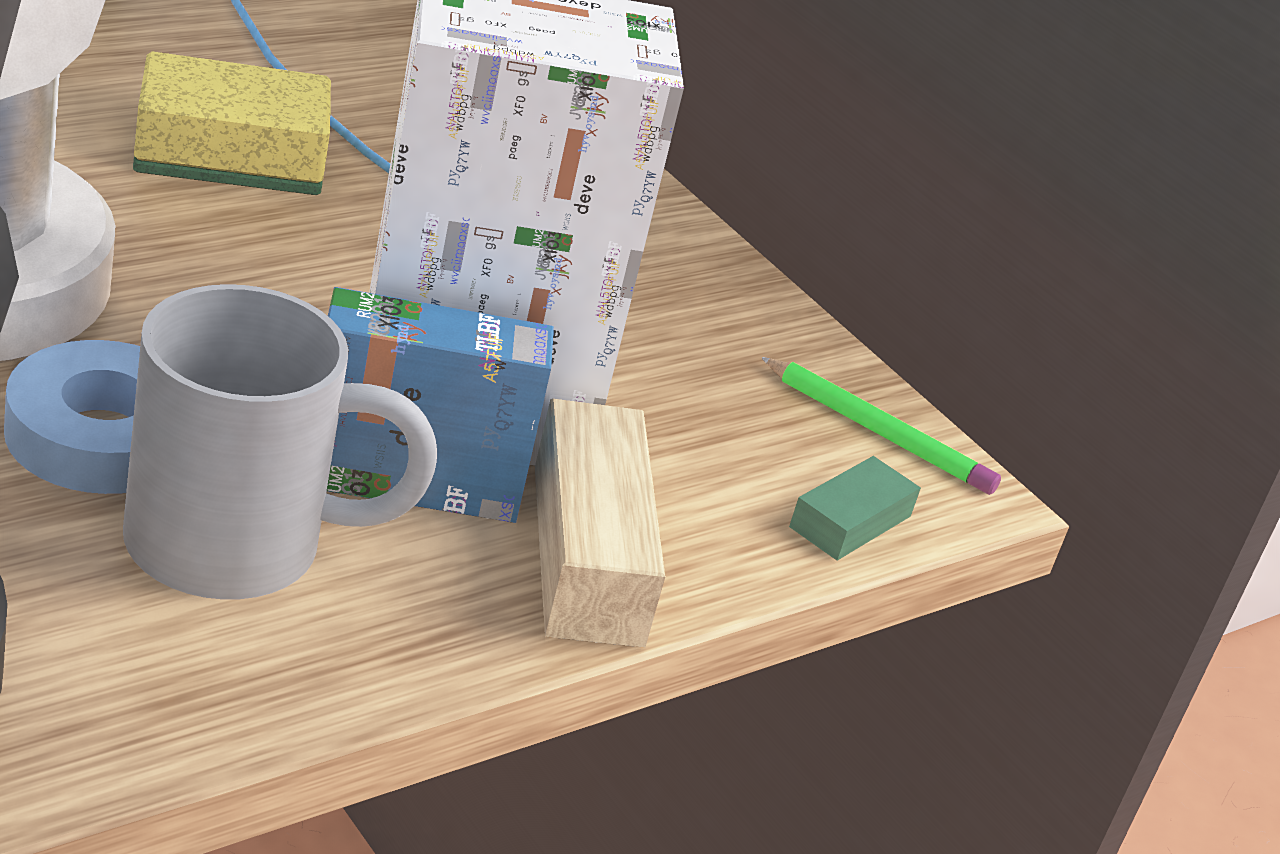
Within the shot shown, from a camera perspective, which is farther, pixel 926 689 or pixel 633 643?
pixel 926 689

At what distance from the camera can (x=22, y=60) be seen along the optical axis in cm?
77.7

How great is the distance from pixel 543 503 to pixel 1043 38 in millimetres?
380

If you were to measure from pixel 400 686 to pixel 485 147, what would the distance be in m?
0.195

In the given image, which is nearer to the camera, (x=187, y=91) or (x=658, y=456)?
(x=658, y=456)

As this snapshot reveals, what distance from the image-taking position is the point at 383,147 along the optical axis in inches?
41.30

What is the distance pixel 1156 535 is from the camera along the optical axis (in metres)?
1.043

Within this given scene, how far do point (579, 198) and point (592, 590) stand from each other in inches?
5.67

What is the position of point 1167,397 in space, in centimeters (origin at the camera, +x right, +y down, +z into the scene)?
(24.8, -1.4, 102.1)

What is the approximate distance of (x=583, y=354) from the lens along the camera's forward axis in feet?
2.740

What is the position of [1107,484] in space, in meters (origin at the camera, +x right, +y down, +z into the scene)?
(0.229, 0.028, 1.062)

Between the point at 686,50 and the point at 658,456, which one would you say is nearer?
the point at 658,456

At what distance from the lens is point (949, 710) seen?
1190 millimetres

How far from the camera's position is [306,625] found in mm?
762

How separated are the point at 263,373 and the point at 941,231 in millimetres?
452

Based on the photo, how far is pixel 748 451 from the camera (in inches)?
35.68

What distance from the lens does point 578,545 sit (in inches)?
30.43
